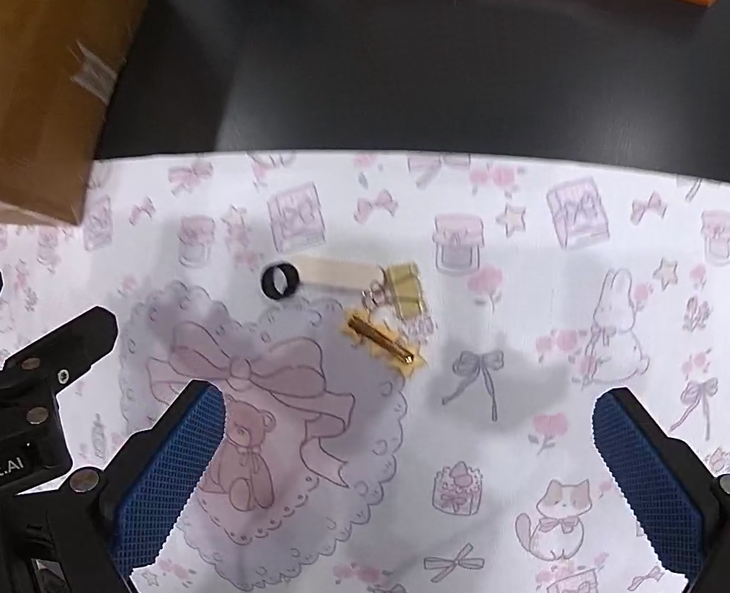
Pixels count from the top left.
### How much further away from here is the spot at (x=495, y=63) than the spot at (x=676, y=248) (inches)? Reply in plain English.
Around 1.4 in, I think.

### Let me know whether the spot at (x=423, y=188) is farther from the camera than 8 in. Answer yes or no.
yes

### Tell me how far into the scene the spot at (x=666, y=84) sits, measured from the camera. In inches, please. Reply in plain English.
About 9.3 in.

### Where along the depth axis is the spot at (x=385, y=252), counting from the camera (inches)? Reply in plain English.
The spot at (x=385, y=252) sits about 10.9 in away.

### Let me know whether the spot at (x=403, y=389) is farther from the camera than 24 in. Answer yes or no.
no

### How far away does the spot at (x=293, y=250) sit from the point where this was shot (inches)? Reply in plain English.
Roughly 11.5 in from the viewpoint.

